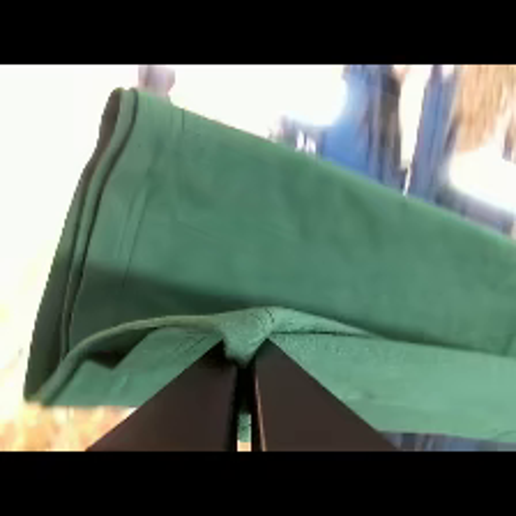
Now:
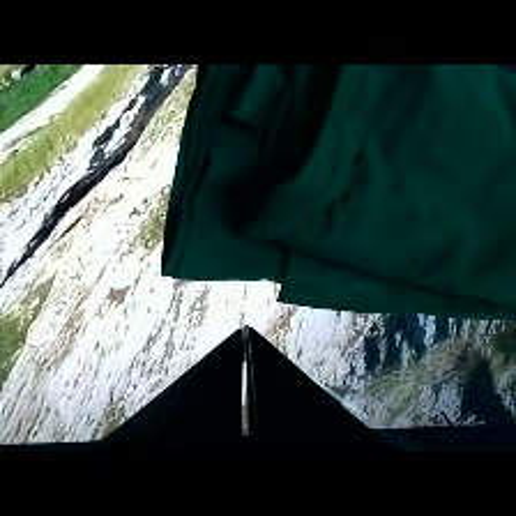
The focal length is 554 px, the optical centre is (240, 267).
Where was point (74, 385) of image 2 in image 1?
out of view
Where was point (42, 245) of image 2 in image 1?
out of view
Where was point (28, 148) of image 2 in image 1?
out of view
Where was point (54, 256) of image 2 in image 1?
out of view
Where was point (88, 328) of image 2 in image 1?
out of view
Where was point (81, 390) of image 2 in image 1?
out of view
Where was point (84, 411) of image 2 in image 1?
out of view
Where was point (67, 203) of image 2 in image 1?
out of view
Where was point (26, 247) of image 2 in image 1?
out of view
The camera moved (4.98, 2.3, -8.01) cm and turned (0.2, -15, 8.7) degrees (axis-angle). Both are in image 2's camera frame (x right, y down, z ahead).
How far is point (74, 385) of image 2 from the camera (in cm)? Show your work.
In image 1: out of view, so can't triangulate
Depth ≈ 35.6 cm
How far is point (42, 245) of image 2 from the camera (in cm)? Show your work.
In image 1: out of view, so can't triangulate
Depth ≈ 32.8 cm
